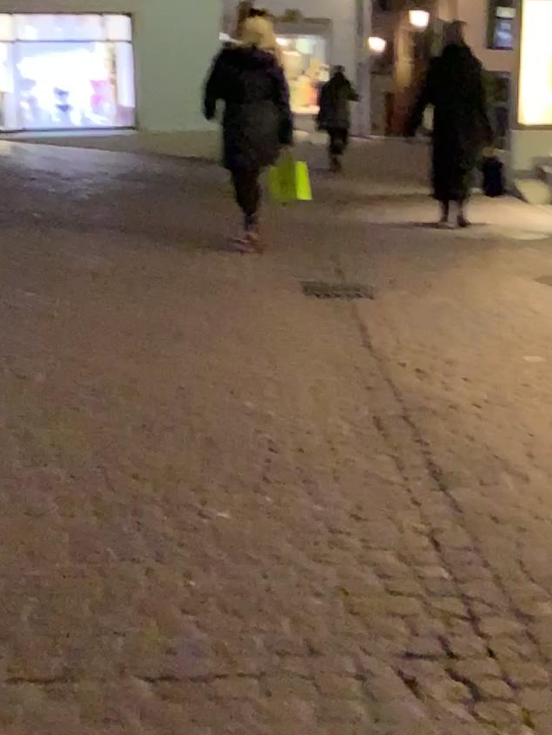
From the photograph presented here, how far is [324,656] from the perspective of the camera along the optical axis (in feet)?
9.57

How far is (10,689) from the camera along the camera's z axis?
2.72 m

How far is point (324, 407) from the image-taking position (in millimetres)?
4813

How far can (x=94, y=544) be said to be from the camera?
3.50m
